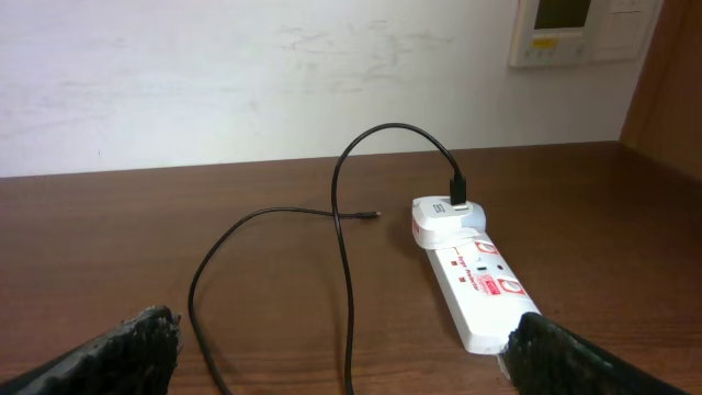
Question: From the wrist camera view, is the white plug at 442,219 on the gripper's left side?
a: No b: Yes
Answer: a: No

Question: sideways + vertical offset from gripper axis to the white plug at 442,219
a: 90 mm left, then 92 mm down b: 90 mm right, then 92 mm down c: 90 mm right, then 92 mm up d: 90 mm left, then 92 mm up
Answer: b: 90 mm right, then 92 mm down

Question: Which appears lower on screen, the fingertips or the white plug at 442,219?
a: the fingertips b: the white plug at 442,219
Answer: a: the fingertips

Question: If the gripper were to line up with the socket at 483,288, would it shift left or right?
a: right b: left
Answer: a: right

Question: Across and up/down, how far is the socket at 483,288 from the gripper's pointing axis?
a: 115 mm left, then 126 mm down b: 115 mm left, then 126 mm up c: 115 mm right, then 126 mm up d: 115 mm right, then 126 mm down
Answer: d: 115 mm right, then 126 mm down

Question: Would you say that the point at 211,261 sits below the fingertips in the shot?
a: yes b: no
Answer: b: no

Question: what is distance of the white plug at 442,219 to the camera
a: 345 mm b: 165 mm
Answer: a: 345 mm

